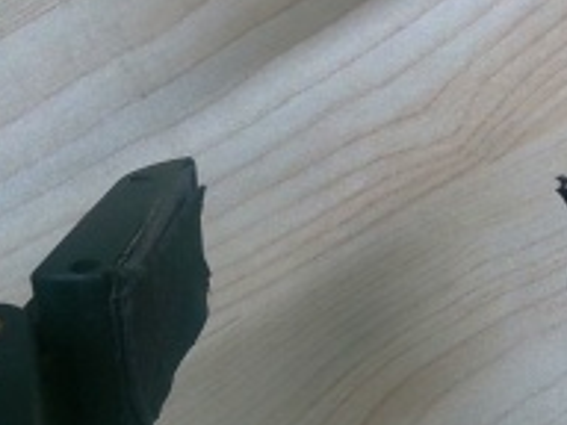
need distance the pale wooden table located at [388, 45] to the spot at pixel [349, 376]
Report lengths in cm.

8 cm

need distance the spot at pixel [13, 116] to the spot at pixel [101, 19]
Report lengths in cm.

3 cm

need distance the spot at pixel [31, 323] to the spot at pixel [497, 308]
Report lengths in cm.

10 cm

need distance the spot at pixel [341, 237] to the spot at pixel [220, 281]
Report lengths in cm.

3 cm

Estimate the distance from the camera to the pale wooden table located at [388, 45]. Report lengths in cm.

15 cm

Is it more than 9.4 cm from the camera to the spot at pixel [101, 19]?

yes

